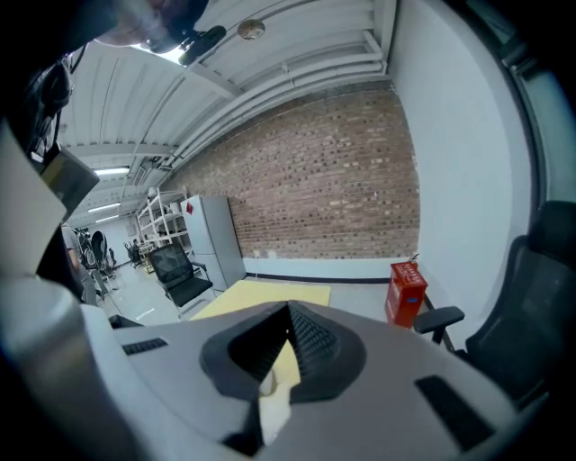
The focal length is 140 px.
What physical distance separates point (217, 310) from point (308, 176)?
4.961 ft

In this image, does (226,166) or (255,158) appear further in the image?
(226,166)

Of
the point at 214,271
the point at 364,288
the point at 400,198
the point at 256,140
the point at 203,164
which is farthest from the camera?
the point at 203,164

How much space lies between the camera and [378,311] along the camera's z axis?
1086 millimetres

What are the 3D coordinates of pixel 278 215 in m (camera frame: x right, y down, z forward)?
(-0.158, -0.209, 1.789)

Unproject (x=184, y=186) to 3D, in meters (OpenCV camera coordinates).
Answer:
(-2.171, -0.910, 2.288)

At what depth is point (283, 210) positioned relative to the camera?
5.730 feet

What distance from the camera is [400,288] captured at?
2.473 ft

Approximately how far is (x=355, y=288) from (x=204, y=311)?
5.230ft

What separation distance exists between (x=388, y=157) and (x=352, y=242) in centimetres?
104.5

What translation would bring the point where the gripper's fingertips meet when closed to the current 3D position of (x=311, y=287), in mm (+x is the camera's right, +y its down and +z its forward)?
(118, 240, 567)

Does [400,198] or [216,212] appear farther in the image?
[216,212]

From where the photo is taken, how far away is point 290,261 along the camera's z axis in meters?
1.894

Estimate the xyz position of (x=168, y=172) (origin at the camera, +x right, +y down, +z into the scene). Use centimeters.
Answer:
(-270.8, -131.4, 228.4)

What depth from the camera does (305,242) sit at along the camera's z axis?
175.3cm

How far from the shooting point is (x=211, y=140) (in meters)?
1.847

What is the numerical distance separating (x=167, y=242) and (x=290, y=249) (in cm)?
320.7

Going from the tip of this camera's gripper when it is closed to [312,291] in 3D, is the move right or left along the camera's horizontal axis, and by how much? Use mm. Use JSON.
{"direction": "right", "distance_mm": 118}

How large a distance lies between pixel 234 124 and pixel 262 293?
220.6cm

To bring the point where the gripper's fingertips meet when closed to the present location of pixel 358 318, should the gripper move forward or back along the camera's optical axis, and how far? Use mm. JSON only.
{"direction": "back", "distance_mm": 31}

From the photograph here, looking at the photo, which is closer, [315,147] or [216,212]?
[315,147]

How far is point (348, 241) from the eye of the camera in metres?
1.552

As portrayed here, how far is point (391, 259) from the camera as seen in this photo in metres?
1.398

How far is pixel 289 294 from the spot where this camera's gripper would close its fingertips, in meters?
0.603

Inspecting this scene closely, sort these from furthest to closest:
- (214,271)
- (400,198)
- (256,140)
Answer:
(214,271), (256,140), (400,198)

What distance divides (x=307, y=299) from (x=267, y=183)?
5.004ft

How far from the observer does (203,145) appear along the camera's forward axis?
5.977 feet
